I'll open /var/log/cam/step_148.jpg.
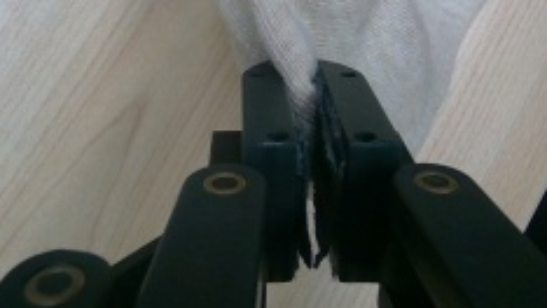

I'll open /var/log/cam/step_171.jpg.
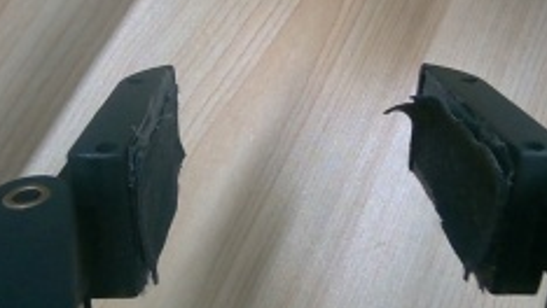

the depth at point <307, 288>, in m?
approx. 0.150 metres

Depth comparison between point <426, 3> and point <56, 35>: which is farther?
point <426, 3>

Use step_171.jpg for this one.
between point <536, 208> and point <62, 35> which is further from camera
point <62, 35>

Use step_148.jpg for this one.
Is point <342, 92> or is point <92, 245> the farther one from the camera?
point <92, 245>

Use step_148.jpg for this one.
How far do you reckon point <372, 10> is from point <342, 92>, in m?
approx. 0.051 metres

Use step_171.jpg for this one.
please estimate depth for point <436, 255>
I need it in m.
approx. 0.158 metres

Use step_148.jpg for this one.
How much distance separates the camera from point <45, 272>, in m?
approx. 0.062 metres

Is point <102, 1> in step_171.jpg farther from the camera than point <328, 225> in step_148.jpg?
yes

